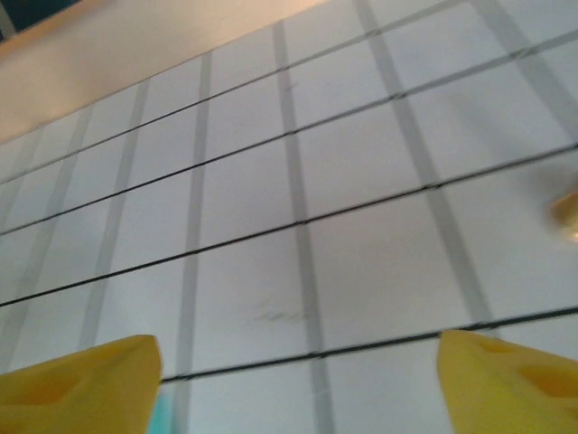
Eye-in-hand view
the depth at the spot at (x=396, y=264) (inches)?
9.3 in
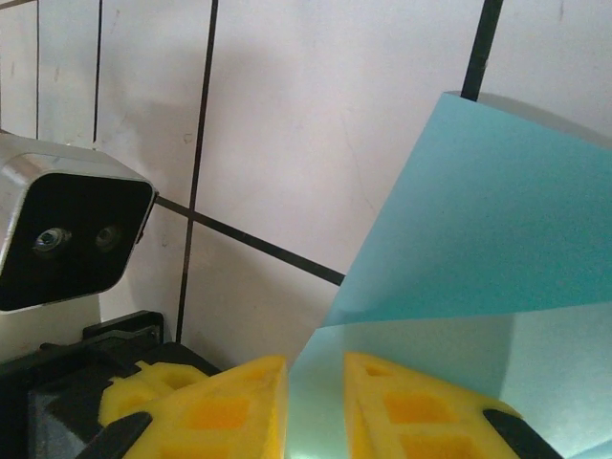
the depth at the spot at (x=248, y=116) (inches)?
5.2 in
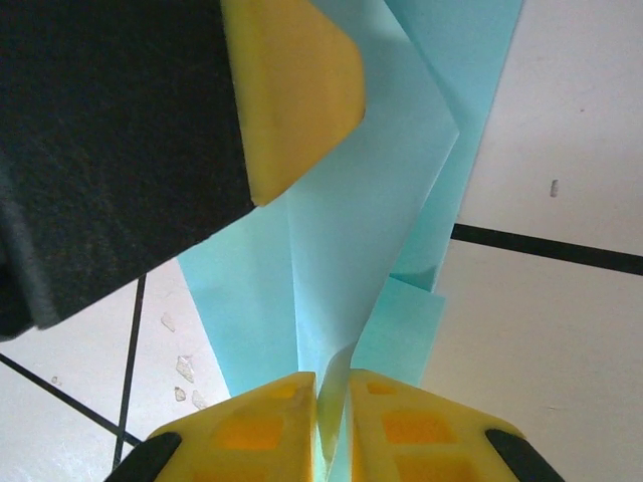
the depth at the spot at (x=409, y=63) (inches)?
3.9 in
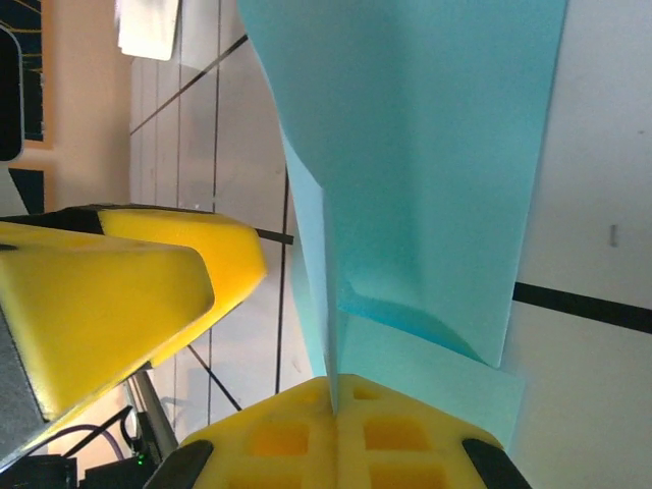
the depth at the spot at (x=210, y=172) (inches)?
10.3 in
